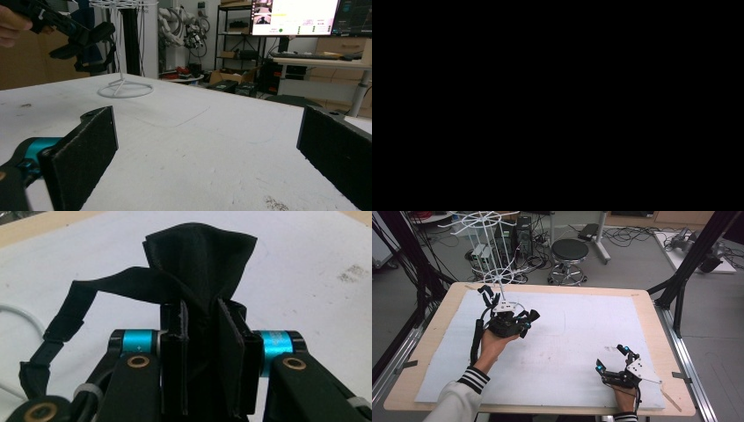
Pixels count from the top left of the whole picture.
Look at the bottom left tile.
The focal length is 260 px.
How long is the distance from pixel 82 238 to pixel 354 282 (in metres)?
0.35

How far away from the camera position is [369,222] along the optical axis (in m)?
0.47

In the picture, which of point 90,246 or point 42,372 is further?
point 90,246

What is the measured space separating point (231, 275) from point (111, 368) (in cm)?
5.2

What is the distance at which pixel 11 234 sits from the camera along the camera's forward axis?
0.34 meters

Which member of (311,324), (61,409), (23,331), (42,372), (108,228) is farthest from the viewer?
(108,228)

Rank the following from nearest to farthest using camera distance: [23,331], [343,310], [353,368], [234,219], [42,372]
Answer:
[42,372] → [23,331] → [353,368] → [343,310] → [234,219]

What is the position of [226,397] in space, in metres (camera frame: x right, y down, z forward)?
(0.013, 0.026, 0.086)

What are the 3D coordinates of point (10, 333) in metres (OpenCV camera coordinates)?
(-0.162, 0.016, 0.233)

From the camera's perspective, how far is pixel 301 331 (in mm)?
282

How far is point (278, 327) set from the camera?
281mm

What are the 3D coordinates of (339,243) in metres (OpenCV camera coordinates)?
(0.228, -0.108, 0.393)

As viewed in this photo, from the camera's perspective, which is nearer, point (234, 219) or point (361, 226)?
point (234, 219)

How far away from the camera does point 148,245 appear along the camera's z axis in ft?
0.29

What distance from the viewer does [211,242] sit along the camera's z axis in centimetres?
8.9

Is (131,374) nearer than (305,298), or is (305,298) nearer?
(131,374)

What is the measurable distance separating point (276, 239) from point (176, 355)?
1.152 feet

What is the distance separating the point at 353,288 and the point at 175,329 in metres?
0.34

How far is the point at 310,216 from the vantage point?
0.43 meters

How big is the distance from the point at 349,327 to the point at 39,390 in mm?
306

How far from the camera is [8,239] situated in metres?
0.33

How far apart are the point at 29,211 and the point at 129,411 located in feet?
4.15

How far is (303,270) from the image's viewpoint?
34.3cm
